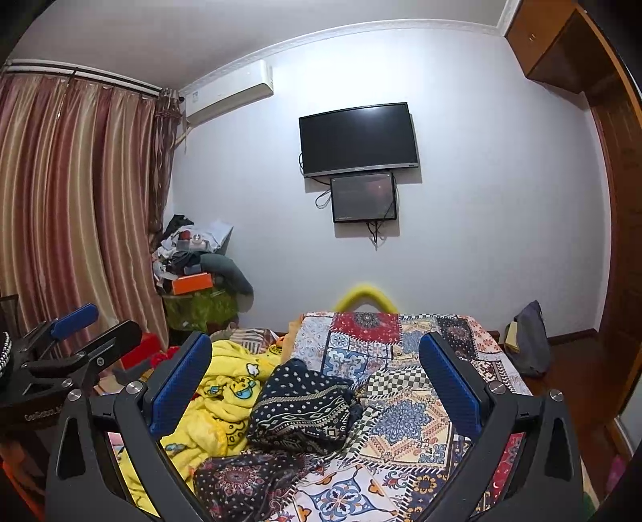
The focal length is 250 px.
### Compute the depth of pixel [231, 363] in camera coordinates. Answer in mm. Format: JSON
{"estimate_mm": 623}

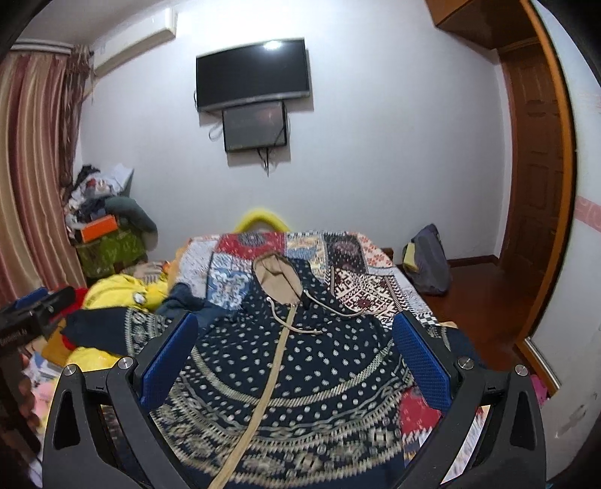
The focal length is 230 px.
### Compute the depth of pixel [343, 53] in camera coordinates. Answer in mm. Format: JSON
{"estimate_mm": 1085}

